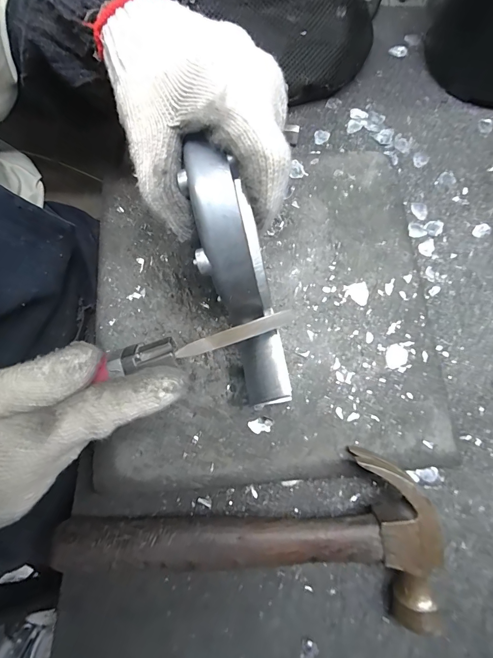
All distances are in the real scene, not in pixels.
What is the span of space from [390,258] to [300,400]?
15.7cm

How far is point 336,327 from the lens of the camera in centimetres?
31.1

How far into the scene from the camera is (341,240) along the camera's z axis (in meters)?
0.325

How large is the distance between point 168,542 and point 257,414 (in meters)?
0.113

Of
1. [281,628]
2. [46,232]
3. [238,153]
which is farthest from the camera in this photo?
[281,628]

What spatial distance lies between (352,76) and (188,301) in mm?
335

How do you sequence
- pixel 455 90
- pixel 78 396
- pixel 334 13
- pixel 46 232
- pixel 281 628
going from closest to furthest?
pixel 78 396, pixel 46 232, pixel 281 628, pixel 334 13, pixel 455 90

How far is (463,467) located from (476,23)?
457 mm

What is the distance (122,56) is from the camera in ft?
0.548

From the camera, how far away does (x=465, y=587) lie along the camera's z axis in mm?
310

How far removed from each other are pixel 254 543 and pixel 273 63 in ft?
1.035

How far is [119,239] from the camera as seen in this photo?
1.043 feet

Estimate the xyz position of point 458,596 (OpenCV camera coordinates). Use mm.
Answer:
(168, 208, 309)

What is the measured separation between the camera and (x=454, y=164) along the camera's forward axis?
37.6 cm

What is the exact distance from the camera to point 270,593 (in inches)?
12.14

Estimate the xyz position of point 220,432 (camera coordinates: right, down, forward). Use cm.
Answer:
(-2.2, 8.2, 29.7)

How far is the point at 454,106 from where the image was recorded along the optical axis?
389 mm

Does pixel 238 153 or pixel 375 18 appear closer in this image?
pixel 238 153

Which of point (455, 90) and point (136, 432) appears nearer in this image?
point (136, 432)

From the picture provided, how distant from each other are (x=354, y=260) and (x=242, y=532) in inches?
9.57

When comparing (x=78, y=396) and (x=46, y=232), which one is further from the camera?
(x=46, y=232)

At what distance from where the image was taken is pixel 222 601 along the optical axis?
307 mm

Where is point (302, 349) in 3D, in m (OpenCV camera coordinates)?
(0.048, 0.015, 0.307)
